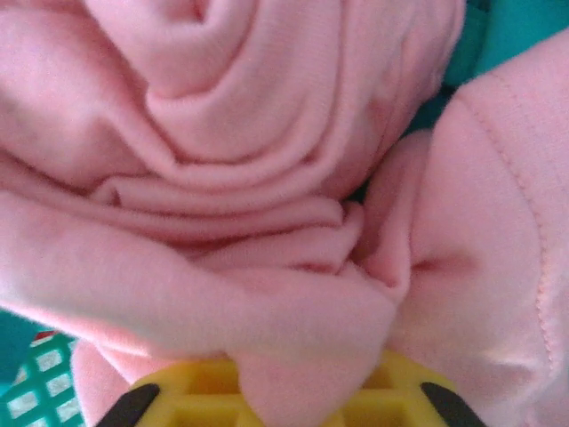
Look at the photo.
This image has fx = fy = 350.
Looking at this photo, is the surface at (517, 391) farther from the camera than the surface at (320, 396)? Write 1 for yes and 0 for no.

1

What is the depth value of the surface at (542, 190) (millimetres)?

71 mm

From this vantage point, how far off is the surface at (389, 372) (millimetres)?

69 mm

Between the surface at (389, 372) and the surface at (517, 391), what's the distance (millimetres)?

54 mm

Estimate the distance from the camera to the surface at (508, 300). Give it in millimetres.

81 mm

If you stretched a string from the surface at (508, 300) straight to the surface at (376, 387), how long would it be (millimetres)?

38 mm

Range to the surface at (540, 135) (millimetres)?

70 mm

